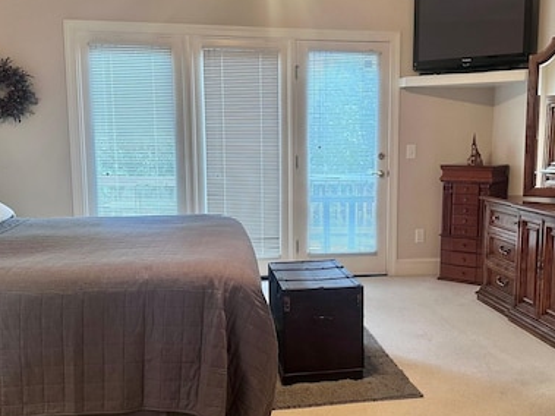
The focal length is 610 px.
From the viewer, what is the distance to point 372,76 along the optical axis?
16.8 ft

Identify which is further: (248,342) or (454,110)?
(454,110)

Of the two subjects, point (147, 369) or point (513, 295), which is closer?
point (147, 369)

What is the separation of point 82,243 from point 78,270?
0.58 meters

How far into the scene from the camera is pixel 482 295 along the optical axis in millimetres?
4393

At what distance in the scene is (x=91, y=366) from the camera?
2.27 meters

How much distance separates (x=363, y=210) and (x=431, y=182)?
0.65 m

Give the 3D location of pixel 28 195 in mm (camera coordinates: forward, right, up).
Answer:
(4936, -1936, 94)

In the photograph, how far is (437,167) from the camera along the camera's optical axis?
527 cm

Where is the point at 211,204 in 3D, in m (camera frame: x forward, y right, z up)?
(5.10, -0.54, 0.03)

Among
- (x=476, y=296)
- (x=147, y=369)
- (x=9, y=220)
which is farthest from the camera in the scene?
(x=476, y=296)

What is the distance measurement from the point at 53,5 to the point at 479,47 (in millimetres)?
3275

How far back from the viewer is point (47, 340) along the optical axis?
2.24m

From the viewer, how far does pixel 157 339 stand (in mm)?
2280

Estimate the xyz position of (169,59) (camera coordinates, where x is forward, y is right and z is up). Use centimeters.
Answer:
(492, -85, 117)

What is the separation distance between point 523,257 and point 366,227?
1.68 m

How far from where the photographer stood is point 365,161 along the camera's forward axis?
5204 millimetres

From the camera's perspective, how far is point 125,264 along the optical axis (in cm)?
243

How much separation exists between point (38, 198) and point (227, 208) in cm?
147

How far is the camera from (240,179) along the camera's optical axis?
5.12 m

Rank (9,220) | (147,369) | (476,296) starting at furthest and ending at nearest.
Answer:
(476,296) → (9,220) → (147,369)

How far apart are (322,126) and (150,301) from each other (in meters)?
3.15

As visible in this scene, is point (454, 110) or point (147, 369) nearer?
point (147, 369)
